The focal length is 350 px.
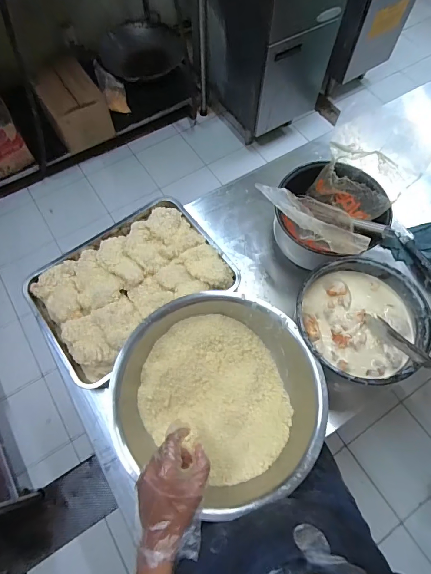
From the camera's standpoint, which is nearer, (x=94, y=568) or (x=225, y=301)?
(x=225, y=301)

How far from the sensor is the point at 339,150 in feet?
2.18

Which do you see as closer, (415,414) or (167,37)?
(415,414)

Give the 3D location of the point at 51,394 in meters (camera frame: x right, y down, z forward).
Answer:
(-0.655, 0.430, 1.383)

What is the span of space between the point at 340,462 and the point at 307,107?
1718 mm

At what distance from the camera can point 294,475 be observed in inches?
20.39

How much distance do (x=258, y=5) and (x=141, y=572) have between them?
168.0 cm

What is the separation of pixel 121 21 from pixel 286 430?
2.32m

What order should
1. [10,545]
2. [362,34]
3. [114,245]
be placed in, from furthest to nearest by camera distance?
1. [362,34]
2. [10,545]
3. [114,245]

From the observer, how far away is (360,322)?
2.155ft

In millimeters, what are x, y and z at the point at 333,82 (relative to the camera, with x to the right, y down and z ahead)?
(653, -1130, 1909)

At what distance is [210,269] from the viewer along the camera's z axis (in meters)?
0.70

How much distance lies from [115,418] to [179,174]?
58.16 inches

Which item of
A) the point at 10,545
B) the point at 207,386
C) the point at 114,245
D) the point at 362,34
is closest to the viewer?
the point at 207,386

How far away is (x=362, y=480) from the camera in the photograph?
1256mm

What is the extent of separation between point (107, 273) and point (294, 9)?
1.31 m

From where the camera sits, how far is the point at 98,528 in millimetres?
1207

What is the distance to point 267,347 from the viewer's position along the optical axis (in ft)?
2.19

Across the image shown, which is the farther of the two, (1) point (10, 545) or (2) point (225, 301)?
(1) point (10, 545)

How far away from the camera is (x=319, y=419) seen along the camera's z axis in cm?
55.7

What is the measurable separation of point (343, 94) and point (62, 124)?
1.54 metres

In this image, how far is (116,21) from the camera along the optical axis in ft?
6.41

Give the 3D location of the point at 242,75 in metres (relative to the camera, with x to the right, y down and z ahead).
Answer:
(0.123, -0.976, 1.593)
